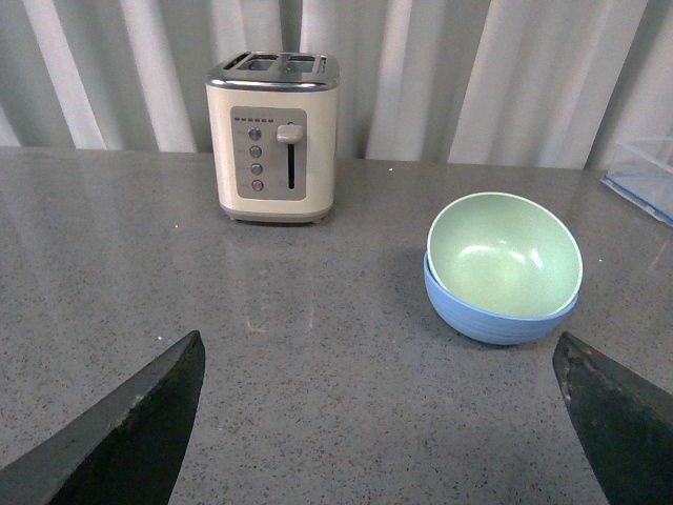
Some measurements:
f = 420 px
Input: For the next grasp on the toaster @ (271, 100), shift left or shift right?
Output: Left.
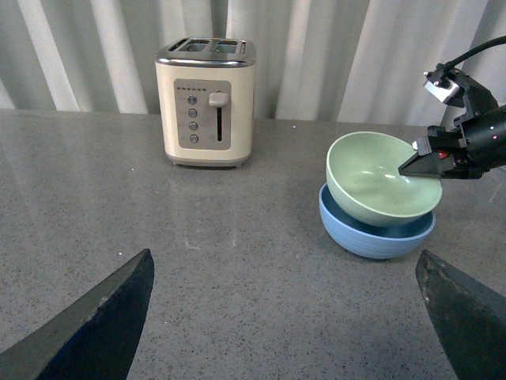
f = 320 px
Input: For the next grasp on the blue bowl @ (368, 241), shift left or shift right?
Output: Right.
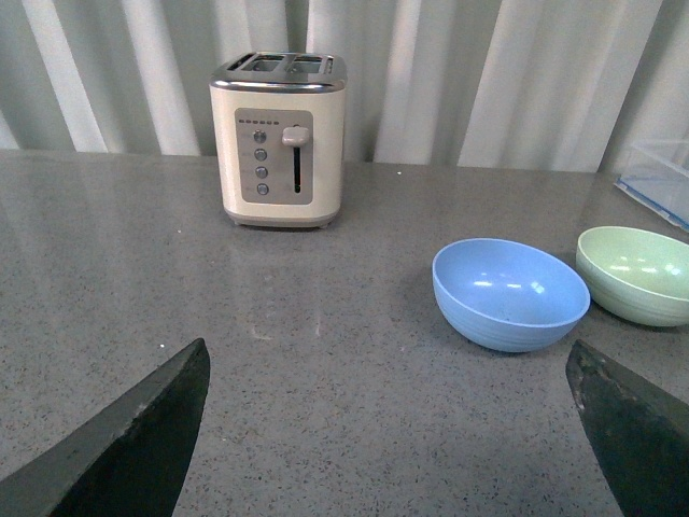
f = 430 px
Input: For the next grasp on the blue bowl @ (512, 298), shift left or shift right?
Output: Right.
